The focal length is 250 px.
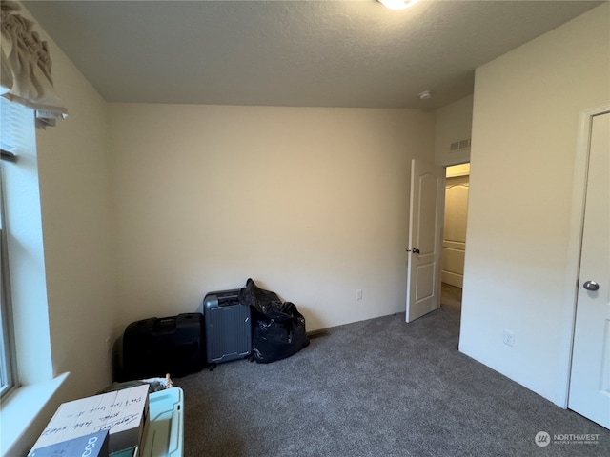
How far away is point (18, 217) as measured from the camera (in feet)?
3.88

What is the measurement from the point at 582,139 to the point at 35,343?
3.33 metres

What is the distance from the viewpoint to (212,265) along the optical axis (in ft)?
8.35

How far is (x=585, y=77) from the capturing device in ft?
5.24

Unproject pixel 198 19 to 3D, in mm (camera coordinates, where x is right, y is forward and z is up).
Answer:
(-591, 1393, 1163)

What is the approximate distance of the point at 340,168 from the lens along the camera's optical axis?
115 inches

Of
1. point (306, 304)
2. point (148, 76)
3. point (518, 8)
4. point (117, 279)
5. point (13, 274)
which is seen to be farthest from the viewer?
point (306, 304)

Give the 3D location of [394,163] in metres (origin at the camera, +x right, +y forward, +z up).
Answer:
(1.13, 3.17, 0.83)

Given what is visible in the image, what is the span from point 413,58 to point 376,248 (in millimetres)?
2005

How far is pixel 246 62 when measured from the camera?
1.82 meters

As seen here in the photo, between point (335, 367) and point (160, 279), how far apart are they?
72.5 inches

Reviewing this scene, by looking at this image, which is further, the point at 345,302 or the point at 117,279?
the point at 345,302

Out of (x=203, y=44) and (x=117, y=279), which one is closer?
(x=203, y=44)

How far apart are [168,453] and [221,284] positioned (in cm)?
163

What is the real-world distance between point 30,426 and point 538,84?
345 centimetres

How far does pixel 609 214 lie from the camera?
152cm

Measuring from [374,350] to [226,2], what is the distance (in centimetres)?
290

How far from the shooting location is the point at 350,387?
201cm

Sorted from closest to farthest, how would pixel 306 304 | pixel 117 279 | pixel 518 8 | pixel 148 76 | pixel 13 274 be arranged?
pixel 13 274 < pixel 518 8 < pixel 148 76 < pixel 117 279 < pixel 306 304

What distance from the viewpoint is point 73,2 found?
4.00 ft

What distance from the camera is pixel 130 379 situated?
208 cm

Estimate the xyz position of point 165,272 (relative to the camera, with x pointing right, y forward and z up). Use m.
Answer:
(-1.35, 2.42, -0.43)

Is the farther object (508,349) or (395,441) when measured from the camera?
(508,349)
